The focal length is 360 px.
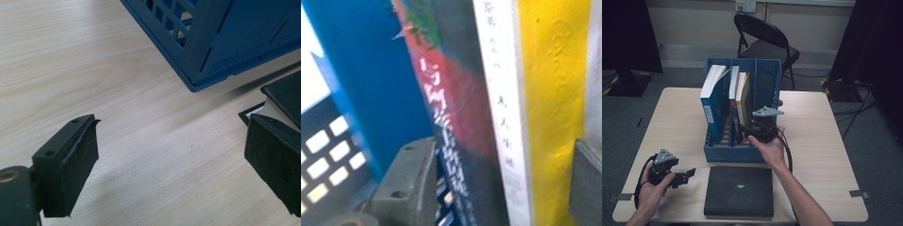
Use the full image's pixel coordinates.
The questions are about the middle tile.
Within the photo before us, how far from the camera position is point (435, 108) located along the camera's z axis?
130 millimetres

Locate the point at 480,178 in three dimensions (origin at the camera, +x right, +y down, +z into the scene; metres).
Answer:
(0.013, 0.028, 0.152)

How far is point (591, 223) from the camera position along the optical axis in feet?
0.288

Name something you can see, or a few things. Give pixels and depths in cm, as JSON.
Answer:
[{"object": "dark-spined book", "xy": [450, 103], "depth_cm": 12.3}, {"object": "yellow-spined book", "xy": [548, 88], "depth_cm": 12.6}]

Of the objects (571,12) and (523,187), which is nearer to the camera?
(571,12)

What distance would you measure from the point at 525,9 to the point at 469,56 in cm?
2.4

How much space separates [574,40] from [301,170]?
17.6 centimetres

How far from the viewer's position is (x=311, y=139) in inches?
8.60

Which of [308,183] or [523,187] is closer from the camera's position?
[523,187]

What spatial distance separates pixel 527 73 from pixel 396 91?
102mm

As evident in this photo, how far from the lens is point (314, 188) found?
251 millimetres

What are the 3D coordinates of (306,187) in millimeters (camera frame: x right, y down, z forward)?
(-91, 47, 229)

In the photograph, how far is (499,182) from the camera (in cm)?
15.9

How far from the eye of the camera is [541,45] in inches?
4.51

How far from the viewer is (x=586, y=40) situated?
0.423 feet

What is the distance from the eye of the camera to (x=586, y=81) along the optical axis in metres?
0.141

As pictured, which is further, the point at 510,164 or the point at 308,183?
the point at 308,183
